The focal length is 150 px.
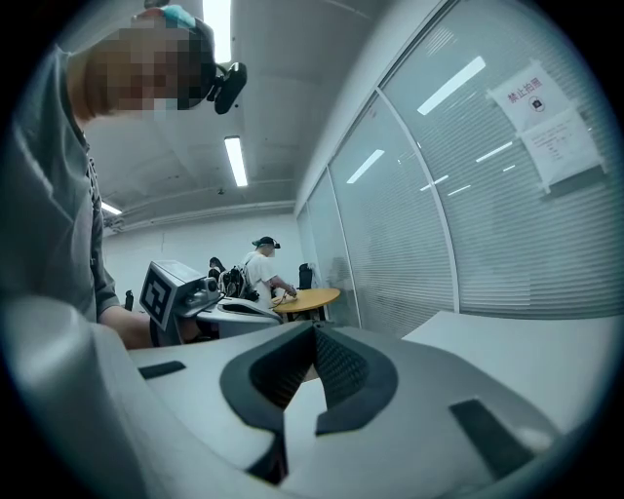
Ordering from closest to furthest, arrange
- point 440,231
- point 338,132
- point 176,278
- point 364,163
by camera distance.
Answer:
point 176,278, point 440,231, point 364,163, point 338,132

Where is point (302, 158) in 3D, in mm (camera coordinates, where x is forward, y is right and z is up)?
(2617, -198, 1722)

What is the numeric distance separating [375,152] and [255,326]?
4.353ft

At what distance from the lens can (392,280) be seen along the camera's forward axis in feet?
3.52

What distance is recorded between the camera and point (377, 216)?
3.732 feet

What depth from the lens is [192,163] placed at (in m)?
2.48

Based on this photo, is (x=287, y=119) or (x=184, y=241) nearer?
(x=287, y=119)

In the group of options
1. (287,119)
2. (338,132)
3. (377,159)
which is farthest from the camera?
(287,119)

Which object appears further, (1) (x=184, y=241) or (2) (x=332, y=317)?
(1) (x=184, y=241)

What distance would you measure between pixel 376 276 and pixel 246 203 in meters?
3.64

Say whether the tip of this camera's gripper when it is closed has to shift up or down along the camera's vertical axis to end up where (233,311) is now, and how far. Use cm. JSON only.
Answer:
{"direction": "down", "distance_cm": 4.4}

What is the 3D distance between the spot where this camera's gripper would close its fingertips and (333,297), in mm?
1613

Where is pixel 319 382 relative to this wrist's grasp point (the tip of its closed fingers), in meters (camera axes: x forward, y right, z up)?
(0.314, 0.030, -0.441)

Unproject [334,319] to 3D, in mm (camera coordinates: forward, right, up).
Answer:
(2310, 370, -1225)

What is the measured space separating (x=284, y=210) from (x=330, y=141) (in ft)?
8.46

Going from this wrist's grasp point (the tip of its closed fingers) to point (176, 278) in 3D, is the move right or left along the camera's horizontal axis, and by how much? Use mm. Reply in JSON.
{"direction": "left", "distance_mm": 172}

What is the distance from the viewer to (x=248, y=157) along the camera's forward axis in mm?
2816

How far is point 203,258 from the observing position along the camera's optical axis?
10.559 ft

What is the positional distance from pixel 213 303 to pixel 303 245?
3359 mm

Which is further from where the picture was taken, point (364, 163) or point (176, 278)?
point (364, 163)

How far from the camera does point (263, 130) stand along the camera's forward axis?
7.322ft

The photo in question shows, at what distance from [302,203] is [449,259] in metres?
2.76

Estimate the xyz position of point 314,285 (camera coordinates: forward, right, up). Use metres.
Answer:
(3.116, 0.033, -0.837)

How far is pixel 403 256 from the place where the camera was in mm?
952

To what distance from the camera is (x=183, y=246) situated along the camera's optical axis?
3.12m

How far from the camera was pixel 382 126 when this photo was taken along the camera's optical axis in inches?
33.90

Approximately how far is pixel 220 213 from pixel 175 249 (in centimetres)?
162.9
